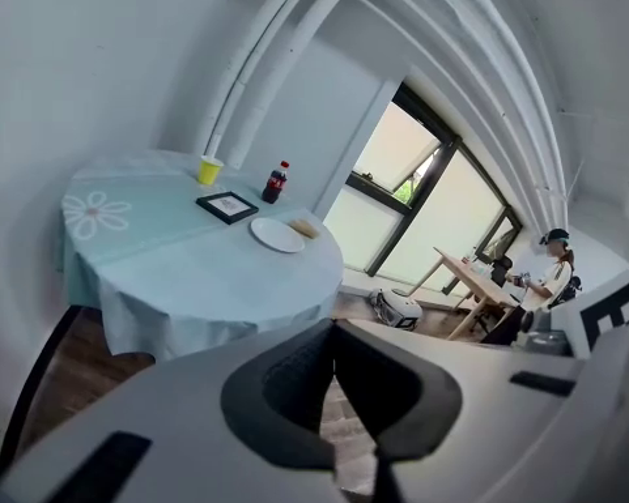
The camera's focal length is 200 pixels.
[INFO] direct distance the surface at <425, 111>–the surface at <424, 167>: 0.60 meters
[INFO] the surface at <242, 254> z distance from camera: 0.40 meters
[INFO] the surface at <500, 188> to the surface at <242, 254> dist: 3.13 meters
[INFO] farther one between the surface at <276, 56> and the surface at <424, 167>: the surface at <424, 167>
